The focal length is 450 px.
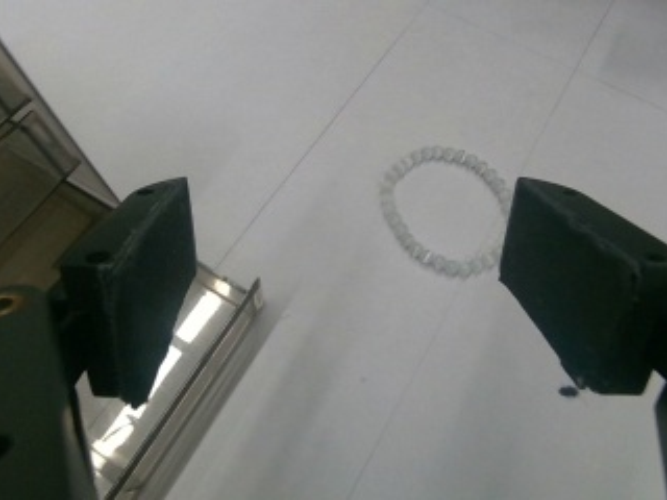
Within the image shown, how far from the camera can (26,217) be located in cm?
15.8

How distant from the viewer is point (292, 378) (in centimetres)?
17.4

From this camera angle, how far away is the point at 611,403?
0.18 m

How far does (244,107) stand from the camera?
225 mm

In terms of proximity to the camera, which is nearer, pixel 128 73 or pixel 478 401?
pixel 478 401

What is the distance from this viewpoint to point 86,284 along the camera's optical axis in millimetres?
71

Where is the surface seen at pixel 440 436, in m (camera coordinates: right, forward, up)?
(0.040, 0.170, -0.070)

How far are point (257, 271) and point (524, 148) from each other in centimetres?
14.4

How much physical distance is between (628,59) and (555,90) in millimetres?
53

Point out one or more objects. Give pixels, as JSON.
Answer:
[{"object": "bracelet", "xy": [442, 221]}]

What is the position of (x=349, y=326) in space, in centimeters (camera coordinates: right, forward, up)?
(0.6, 18.4, -3.1)

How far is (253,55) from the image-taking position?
239 mm

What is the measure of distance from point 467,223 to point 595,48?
0.471 ft

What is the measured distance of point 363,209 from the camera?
0.675 ft

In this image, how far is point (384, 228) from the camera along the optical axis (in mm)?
202

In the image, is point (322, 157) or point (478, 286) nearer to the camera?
point (478, 286)

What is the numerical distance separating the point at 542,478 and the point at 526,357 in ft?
0.14

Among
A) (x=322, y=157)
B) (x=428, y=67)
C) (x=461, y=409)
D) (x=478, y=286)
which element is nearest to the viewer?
(x=461, y=409)
